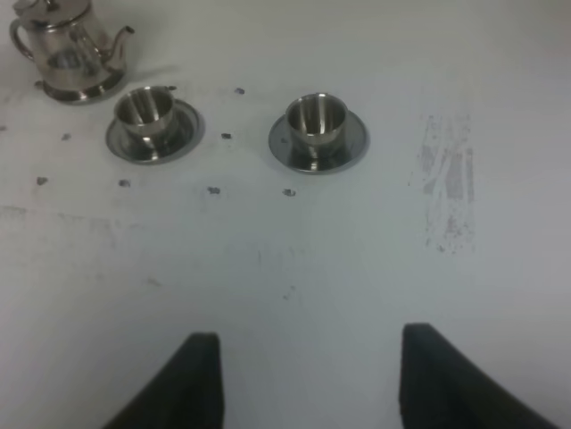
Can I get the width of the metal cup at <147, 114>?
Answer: 0.048 meters
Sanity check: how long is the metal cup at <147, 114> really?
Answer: 0.068 meters
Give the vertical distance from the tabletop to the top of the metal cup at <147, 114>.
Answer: 0.041 meters
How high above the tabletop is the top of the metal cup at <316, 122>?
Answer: 0.041 meters
